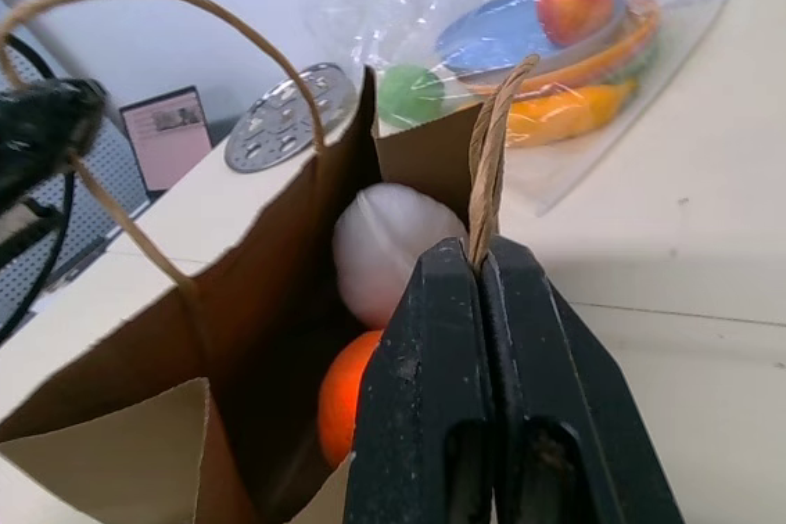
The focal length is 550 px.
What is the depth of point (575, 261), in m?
0.334
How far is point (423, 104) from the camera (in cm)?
50.8
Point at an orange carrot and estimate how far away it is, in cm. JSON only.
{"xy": [347, 390], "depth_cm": 23.0}
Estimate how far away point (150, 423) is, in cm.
17.6
